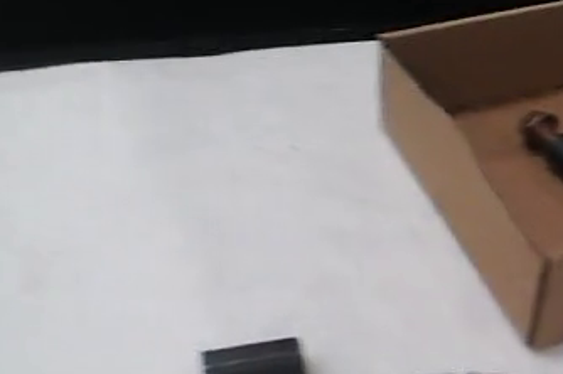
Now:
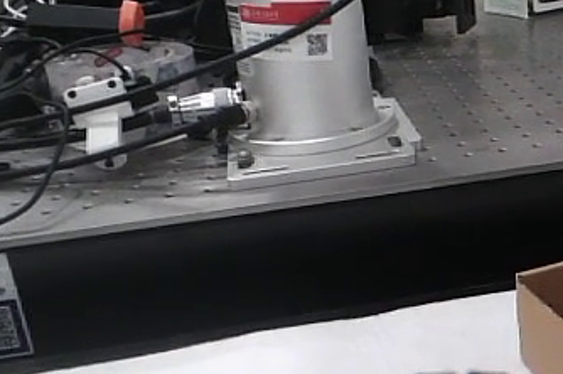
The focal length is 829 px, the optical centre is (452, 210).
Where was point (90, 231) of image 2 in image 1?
out of view
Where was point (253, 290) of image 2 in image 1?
[61, 9]
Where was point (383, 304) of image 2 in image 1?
[224, 40]
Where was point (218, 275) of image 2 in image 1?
out of view
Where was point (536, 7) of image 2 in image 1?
out of view
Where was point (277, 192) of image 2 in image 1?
out of view
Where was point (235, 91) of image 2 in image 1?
out of view
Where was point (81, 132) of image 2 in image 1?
out of view
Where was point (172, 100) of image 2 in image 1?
out of view
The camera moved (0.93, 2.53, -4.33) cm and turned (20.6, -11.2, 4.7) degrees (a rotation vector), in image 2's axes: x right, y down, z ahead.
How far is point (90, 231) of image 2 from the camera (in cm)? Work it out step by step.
Match in image 1: out of view, so can't triangulate
Estimated depth ≈ 49.2 cm
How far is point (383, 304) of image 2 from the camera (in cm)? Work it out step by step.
Match in image 1: (224, 40)
Lens distortion: small
With the camera's turn undone = (224, 40) rotated by (-20.6, 11.2, -4.7) degrees = (393, 355)
Disparity in y = 355 - 304 = 51 px
Pixels from centre = 355 - 210 = 145 px
Depth = (focal length × move down - pixels from centre × move ahead) / disparity = (829 × 2.53 - 145 × (-4.33)) / 51 = (2097.37 - (-627.85)) / 51 = 2725.22 / 51 = 53.4 cm
